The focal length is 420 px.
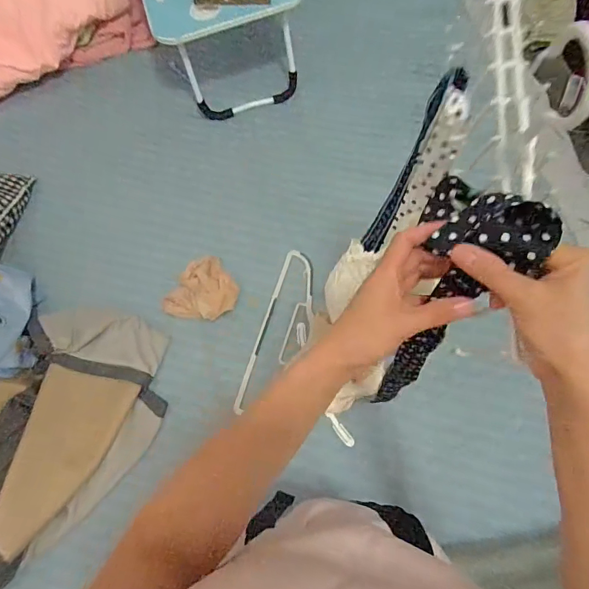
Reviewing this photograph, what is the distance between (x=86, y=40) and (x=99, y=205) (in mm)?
557

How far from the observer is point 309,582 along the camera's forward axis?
28.8cm

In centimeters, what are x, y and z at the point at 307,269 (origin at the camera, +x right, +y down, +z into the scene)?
(2.6, -5.7, 101.7)

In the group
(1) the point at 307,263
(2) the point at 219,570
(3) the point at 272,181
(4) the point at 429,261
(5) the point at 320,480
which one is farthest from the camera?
(3) the point at 272,181

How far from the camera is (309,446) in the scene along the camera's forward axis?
2.702 ft

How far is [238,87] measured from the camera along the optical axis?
54.26 inches

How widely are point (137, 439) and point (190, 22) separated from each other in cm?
100.3

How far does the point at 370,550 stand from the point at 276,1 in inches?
45.24

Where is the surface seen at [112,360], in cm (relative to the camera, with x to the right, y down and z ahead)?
(-40.7, 14.9, 90.3)

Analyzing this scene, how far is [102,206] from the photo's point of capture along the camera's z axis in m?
1.140

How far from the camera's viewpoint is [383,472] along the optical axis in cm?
82.6

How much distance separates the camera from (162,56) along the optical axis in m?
1.251

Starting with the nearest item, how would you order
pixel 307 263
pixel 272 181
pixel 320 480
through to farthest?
pixel 320 480
pixel 307 263
pixel 272 181

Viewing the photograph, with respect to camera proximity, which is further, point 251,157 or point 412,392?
point 251,157

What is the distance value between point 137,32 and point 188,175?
540 mm

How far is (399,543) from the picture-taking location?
0.355 m

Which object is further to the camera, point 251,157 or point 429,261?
point 251,157

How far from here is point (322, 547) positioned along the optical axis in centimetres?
33.5

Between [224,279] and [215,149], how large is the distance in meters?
0.443

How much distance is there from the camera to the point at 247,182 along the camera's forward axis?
1194 mm

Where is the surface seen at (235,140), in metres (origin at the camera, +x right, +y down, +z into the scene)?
(-0.175, -0.438, 1.213)

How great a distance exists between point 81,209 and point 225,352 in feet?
1.940
